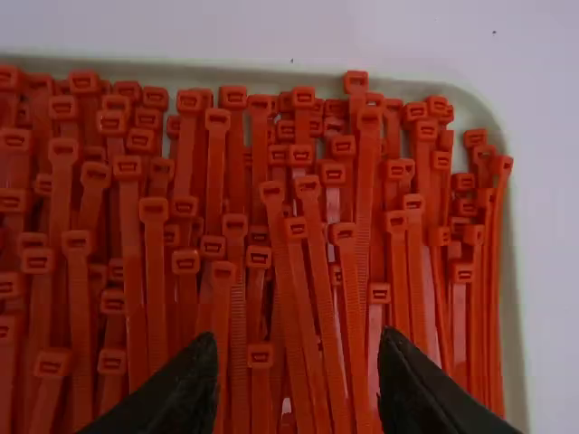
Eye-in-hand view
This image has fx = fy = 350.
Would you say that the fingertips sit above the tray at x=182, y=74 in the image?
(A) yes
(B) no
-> (B)
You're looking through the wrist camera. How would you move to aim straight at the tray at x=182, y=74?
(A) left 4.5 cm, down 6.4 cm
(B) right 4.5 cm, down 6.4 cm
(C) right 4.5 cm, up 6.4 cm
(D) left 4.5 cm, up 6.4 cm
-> (D)
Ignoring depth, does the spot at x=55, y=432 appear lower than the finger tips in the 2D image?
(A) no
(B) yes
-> (B)
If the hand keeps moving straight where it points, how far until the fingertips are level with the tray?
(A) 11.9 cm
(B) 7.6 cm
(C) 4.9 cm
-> (B)
